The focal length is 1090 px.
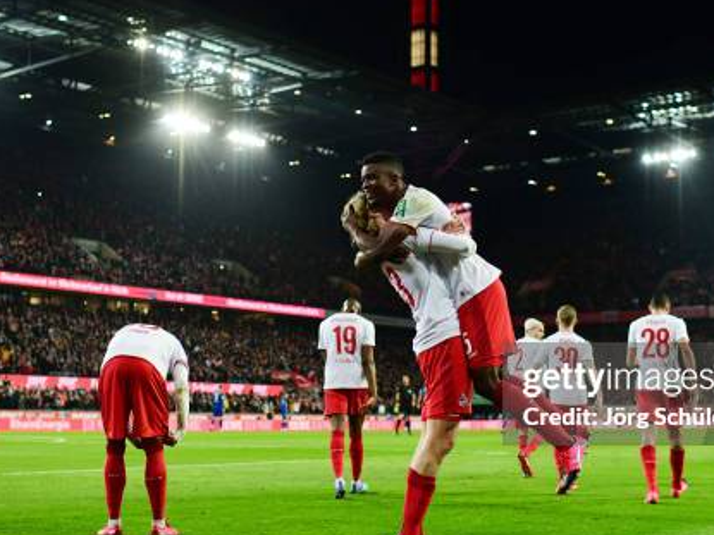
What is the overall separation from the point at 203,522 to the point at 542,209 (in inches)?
2486

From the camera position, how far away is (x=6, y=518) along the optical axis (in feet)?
32.2

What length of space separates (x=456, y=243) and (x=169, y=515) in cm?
504

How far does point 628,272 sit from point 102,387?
5856 centimetres

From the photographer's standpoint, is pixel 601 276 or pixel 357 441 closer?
pixel 357 441

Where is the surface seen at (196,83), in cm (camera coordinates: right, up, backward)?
(-691, 797, -4782)

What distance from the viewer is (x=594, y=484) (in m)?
14.3

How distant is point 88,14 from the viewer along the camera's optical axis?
3995cm

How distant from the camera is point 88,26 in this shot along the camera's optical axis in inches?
1631

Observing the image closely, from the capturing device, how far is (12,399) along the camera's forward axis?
1587 inches

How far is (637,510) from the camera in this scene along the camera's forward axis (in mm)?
10544

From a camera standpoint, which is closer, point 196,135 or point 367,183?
point 367,183

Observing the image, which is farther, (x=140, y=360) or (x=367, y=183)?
(x=140, y=360)

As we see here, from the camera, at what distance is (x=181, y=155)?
61.9 metres

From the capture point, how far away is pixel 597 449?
85.9 ft

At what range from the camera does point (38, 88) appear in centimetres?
4902

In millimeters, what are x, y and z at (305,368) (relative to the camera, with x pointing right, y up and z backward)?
(-2799, -5525, -59680)

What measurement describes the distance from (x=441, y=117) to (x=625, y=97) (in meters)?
9.07

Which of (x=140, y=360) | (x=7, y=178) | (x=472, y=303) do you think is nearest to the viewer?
(x=472, y=303)

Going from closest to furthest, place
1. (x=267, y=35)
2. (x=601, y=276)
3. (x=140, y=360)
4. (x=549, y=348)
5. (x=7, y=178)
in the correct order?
(x=140, y=360) → (x=549, y=348) → (x=267, y=35) → (x=7, y=178) → (x=601, y=276)

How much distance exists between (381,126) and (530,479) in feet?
137

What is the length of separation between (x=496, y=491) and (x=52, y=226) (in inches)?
1726

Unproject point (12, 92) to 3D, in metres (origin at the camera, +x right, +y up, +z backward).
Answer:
(-15.38, 7.85, -49.81)
